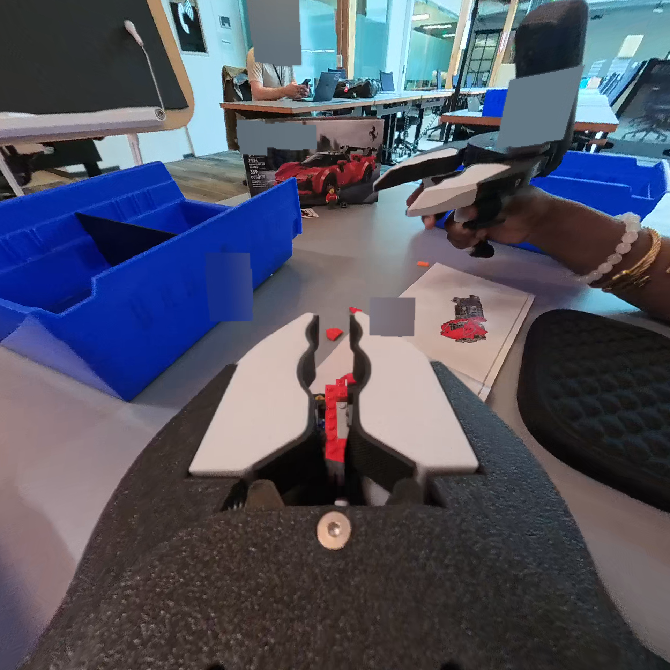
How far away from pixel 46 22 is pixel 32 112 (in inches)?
3.65

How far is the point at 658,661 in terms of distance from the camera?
0.376 feet

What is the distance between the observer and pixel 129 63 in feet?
1.13

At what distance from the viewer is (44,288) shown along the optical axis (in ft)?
0.99

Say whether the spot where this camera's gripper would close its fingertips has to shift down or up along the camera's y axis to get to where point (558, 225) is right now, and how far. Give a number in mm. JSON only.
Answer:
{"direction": "up", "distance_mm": 101}

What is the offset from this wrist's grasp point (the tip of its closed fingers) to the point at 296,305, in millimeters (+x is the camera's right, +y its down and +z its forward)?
(-43, -25, 178)

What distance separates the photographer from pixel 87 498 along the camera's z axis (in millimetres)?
171

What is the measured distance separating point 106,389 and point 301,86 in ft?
10.47

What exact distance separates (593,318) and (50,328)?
0.42 meters

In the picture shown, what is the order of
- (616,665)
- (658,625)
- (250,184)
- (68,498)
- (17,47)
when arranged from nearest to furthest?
(616,665) → (658,625) → (68,498) → (17,47) → (250,184)

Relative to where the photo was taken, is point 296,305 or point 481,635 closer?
point 481,635

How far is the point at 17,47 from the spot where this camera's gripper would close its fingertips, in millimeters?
431

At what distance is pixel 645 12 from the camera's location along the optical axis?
359.1 centimetres

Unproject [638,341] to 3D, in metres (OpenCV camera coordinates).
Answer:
(0.269, 0.005, 0.249)

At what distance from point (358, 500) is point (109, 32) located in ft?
1.80

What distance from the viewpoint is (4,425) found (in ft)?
0.68

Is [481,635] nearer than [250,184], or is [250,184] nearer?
[481,635]

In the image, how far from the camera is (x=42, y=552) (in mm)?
151

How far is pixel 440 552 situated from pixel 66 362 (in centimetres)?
25.9

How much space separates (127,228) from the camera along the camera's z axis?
292mm

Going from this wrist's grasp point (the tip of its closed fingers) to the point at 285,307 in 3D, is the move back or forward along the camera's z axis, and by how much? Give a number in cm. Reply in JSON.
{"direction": "forward", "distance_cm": 17.7}

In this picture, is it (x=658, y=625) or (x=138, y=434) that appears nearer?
(x=658, y=625)

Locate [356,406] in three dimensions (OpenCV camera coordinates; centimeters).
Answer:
(0.6, 2.0, 8.0)

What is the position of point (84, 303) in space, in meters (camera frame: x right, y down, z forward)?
(-0.146, -0.018, 0.164)

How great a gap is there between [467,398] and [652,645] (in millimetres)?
167

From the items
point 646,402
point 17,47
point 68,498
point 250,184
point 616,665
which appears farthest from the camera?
point 250,184

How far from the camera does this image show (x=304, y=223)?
517 millimetres
